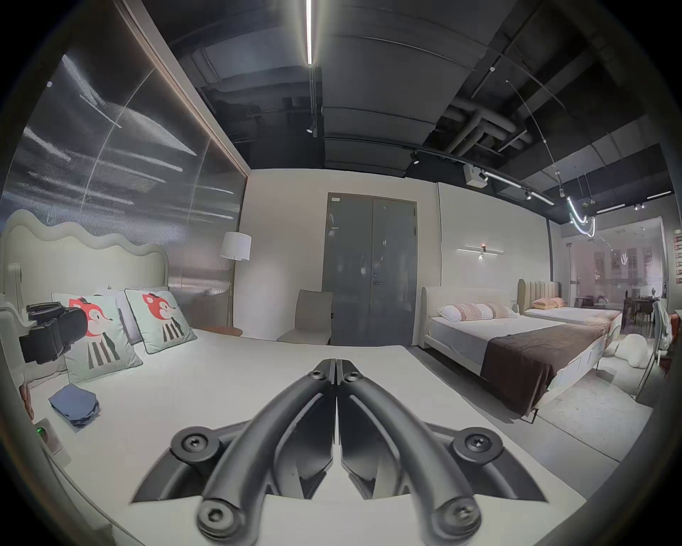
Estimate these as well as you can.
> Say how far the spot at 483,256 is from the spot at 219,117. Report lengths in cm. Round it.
538
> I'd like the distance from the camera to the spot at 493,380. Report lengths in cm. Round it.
121
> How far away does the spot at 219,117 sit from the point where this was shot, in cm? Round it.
244
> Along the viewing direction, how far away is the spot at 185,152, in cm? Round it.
137
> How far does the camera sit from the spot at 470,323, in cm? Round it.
216
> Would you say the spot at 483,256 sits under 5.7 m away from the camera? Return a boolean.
True
